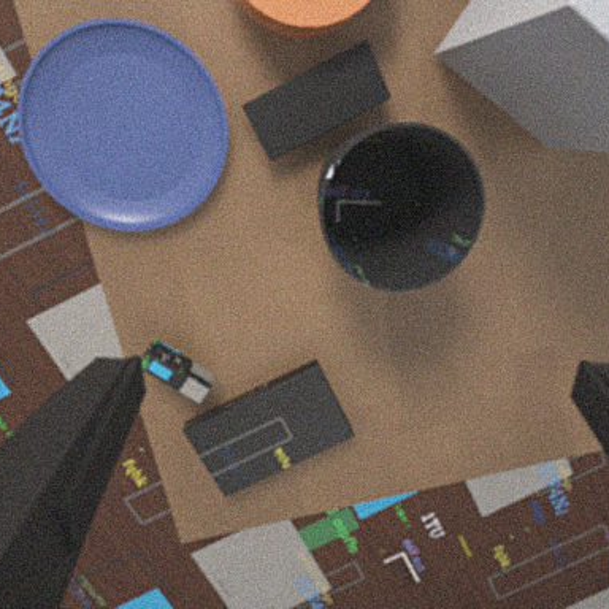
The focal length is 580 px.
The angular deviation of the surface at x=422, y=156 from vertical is 6°.
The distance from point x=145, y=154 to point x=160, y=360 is 5.6 inches.
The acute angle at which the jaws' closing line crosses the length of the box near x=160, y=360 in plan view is 36°.
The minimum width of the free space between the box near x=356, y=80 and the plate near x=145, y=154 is 0.4 inches.
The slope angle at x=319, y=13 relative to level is 0°.
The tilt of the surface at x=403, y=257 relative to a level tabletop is 84°.
